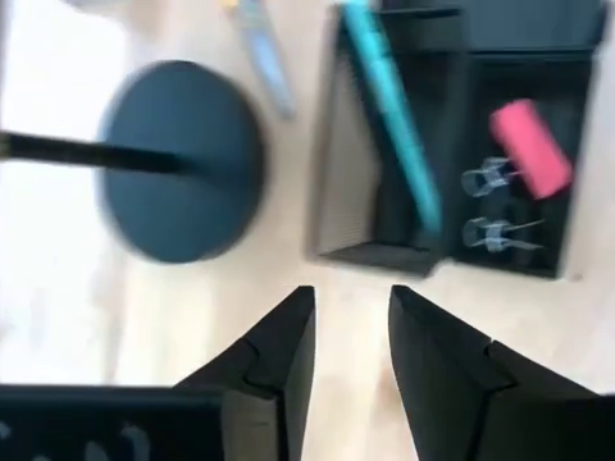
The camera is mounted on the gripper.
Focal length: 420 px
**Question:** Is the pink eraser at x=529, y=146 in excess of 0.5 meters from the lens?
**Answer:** no

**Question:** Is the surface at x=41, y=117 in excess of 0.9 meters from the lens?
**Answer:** no

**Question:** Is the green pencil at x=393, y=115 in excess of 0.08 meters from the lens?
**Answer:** yes

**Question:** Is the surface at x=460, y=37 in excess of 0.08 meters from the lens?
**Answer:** yes

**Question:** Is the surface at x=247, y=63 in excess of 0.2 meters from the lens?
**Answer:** yes

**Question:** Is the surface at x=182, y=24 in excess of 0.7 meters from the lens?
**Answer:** no

